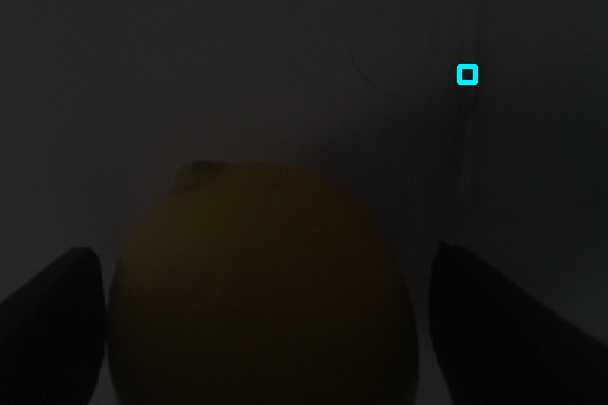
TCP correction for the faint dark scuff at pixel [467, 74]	0.048 m right, then 0.035 m up.
